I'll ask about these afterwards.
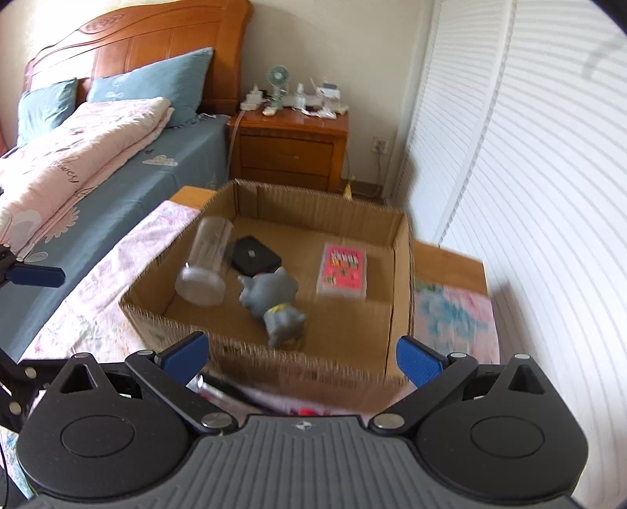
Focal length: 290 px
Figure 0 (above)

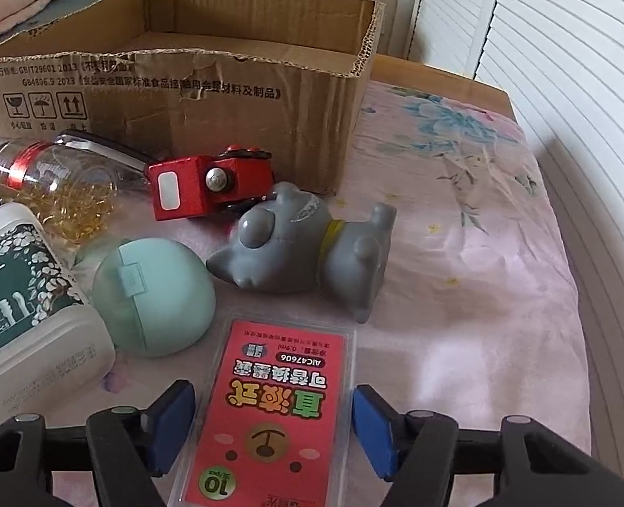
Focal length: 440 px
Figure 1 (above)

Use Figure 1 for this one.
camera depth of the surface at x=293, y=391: 15.3 cm
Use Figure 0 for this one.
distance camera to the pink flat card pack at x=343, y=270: 34.0 cm
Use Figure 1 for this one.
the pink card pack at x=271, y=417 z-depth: 14.4 cm
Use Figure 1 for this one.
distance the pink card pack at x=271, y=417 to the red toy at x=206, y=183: 10.8 cm
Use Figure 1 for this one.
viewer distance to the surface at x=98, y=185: 20.9 cm
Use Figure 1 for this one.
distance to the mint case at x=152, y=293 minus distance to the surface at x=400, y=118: -17.9 cm
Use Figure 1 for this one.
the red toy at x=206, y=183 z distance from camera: 19.6 cm
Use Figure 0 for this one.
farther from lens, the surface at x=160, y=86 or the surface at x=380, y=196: the surface at x=380, y=196
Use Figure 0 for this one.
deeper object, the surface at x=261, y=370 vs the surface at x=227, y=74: the surface at x=227, y=74
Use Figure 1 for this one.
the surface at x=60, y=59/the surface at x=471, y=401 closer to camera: the surface at x=471, y=401
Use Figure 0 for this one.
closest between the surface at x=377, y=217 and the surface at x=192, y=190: the surface at x=377, y=217
